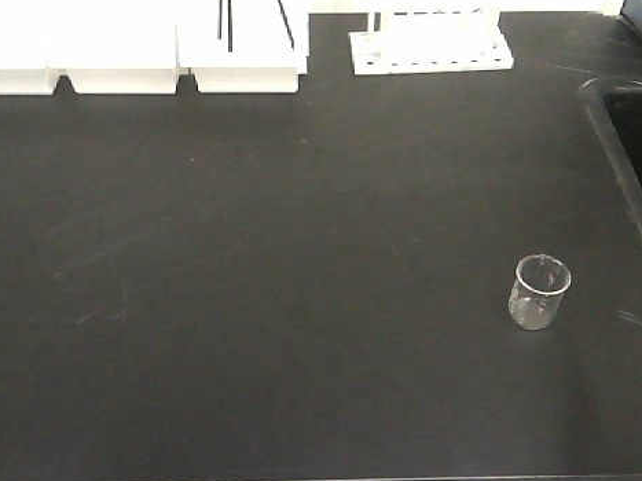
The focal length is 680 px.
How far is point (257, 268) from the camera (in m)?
0.695
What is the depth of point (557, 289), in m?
0.623
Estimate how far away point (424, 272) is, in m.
0.690
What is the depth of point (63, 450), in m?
0.566
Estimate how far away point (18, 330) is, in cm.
65.0
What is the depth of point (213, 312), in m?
0.658
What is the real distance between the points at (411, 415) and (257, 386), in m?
0.139
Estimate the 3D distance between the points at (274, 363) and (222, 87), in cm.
43.7
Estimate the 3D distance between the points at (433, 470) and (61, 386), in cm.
33.8
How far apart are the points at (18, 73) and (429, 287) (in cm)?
59.1
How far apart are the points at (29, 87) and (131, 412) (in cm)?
52.3
